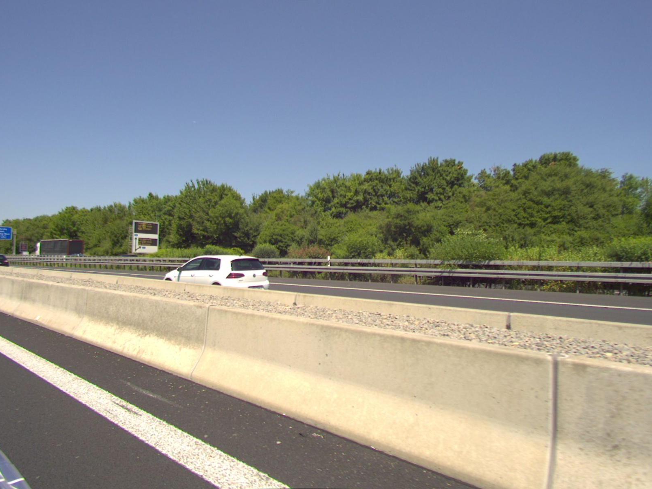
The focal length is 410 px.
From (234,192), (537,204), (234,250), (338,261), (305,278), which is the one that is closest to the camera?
(305,278)

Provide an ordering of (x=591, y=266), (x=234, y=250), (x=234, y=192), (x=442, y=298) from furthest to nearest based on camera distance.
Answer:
(x=234, y=192) → (x=234, y=250) → (x=591, y=266) → (x=442, y=298)

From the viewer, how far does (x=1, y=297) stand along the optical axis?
980 cm

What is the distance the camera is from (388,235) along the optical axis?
44.8 m

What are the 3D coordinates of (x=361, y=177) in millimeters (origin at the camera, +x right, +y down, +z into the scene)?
(4890, -9178, 57430)

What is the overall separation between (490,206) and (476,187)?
12.5 meters

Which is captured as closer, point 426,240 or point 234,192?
point 426,240

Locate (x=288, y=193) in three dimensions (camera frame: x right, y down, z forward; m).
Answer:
(-6.52, -8.55, 69.68)

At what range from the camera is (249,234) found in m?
59.3

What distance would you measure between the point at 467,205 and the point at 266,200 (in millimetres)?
37843

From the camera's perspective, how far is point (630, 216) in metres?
41.0

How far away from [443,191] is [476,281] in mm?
30051

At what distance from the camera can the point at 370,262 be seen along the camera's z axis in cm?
2160

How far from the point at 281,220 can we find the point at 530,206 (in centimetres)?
3394

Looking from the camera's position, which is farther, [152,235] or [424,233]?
[152,235]

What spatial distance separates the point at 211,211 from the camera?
66416 mm

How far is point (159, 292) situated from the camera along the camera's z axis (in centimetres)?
875

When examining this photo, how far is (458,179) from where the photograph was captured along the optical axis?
48.5 meters

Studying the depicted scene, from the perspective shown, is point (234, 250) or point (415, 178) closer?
point (415, 178)

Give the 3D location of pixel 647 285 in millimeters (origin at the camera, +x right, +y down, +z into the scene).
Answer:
(11687, 1451, 15450)

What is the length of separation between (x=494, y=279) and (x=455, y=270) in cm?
166

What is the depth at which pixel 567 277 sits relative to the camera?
16.0m

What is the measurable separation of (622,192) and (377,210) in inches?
1008
